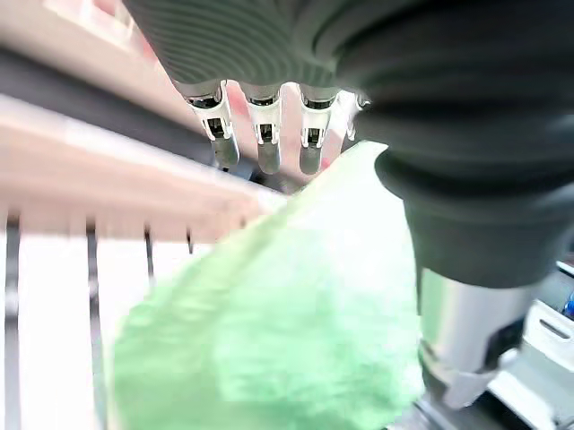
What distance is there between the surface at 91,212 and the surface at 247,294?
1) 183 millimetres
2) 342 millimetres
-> 2) 342 millimetres
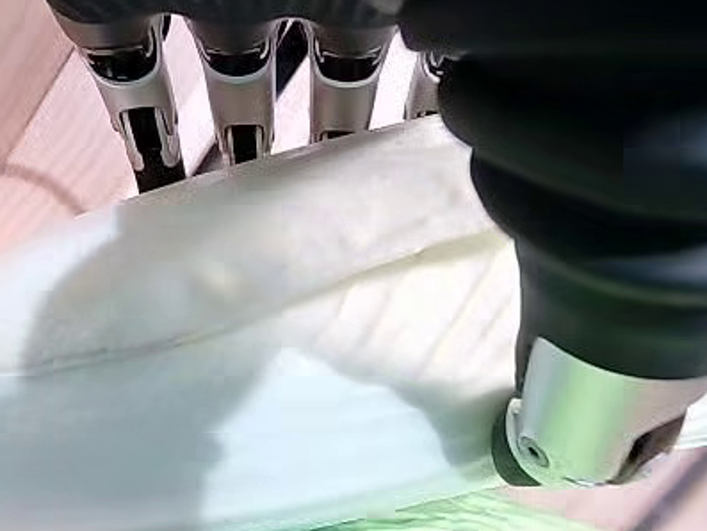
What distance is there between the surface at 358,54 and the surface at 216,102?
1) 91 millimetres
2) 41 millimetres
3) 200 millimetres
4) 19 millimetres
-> 2) 41 millimetres
